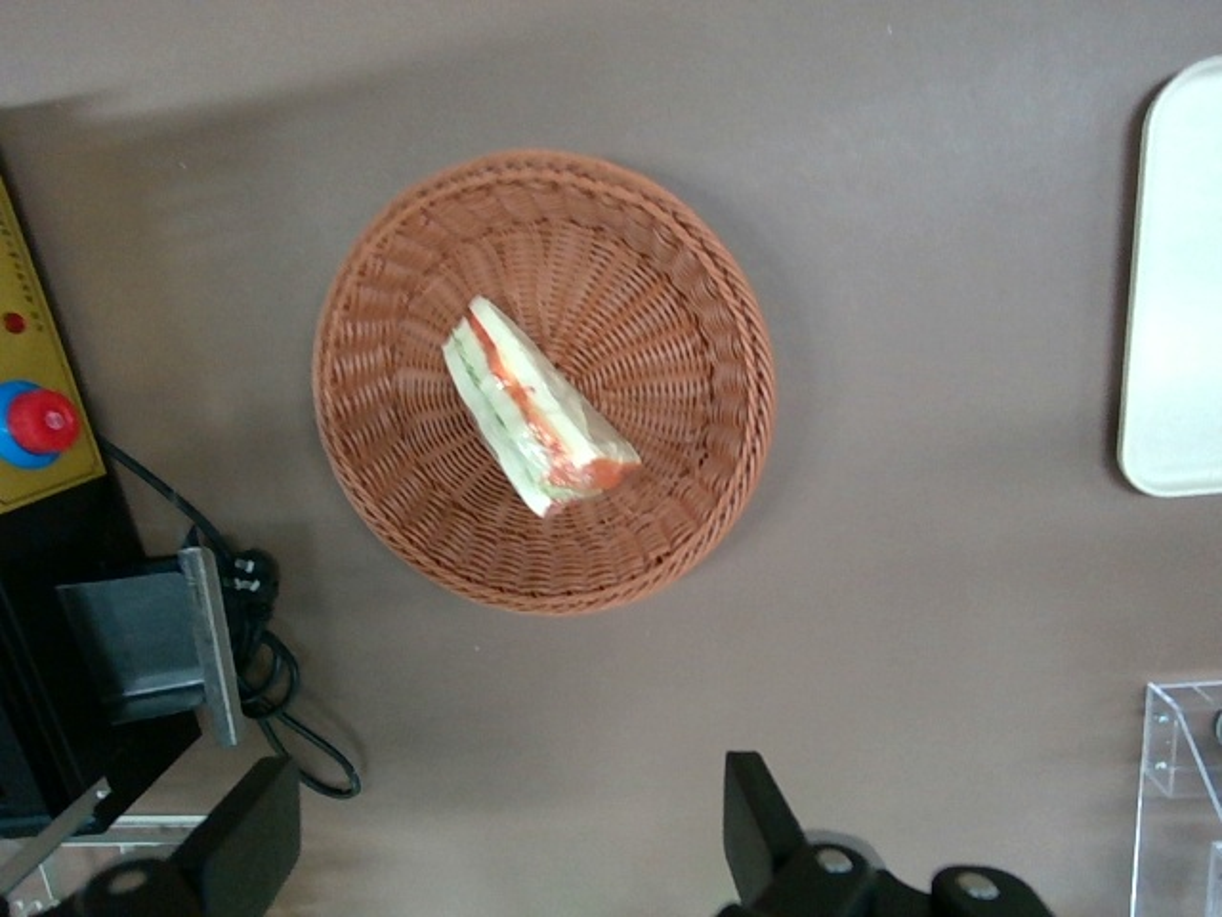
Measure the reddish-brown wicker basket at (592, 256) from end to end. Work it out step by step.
Real span ≈ 29.2 cm
Edges: (543, 151), (543, 612)
Span in the image = 612 - 151 = 461 px
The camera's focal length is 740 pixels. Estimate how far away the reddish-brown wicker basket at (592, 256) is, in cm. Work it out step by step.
Distance from the camera = focal length * real span / span in the image = 740 * 29.2 / 461 = 46.9 cm
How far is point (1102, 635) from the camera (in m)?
0.54
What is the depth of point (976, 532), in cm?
52.4
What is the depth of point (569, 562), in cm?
52.6
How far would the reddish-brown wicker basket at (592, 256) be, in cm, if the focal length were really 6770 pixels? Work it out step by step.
Distance from the camera = focal length * real span / span in the image = 6770 * 29.2 / 461 = 428.8 cm
